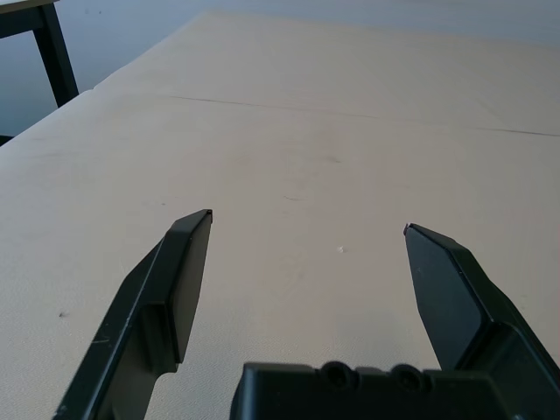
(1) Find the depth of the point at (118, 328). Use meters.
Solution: It's about 0.071 m away.
